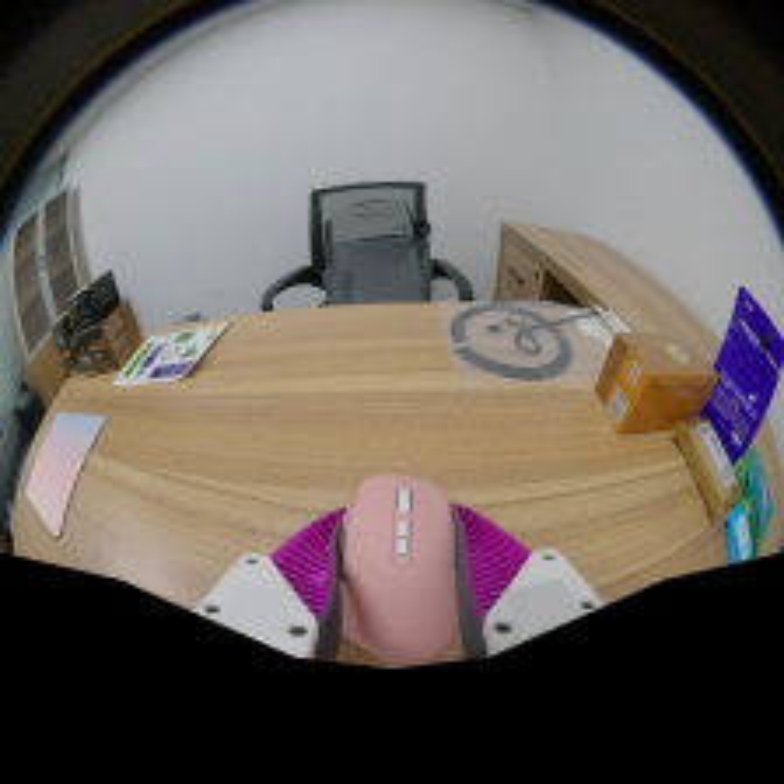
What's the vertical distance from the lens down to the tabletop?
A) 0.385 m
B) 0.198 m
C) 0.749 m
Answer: B)
